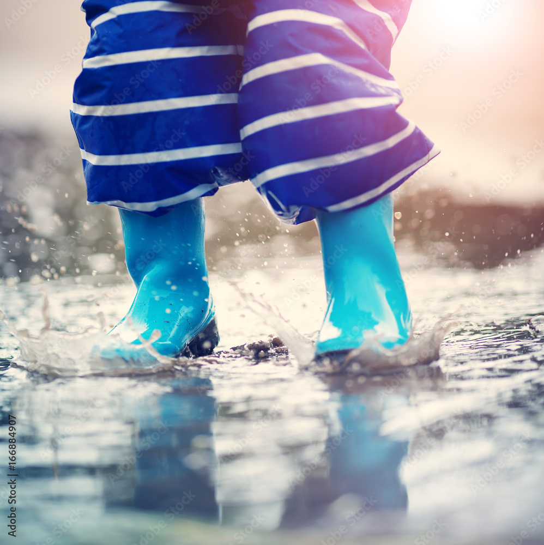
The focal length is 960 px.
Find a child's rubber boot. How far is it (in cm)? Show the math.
Pixel: (361, 281)
Edges: (360, 207), (363, 345)
Size in the image = √((363 − 360)² + (345 − 207)²) = 138 px
True size ≈ 14.5 cm
Distance = focal length × true size ÷ size in the image = 960 × 14.5 ÷ 138 = 100.9 cm
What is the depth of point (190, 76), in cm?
102.8
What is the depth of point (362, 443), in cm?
74.4
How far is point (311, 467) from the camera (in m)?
0.71
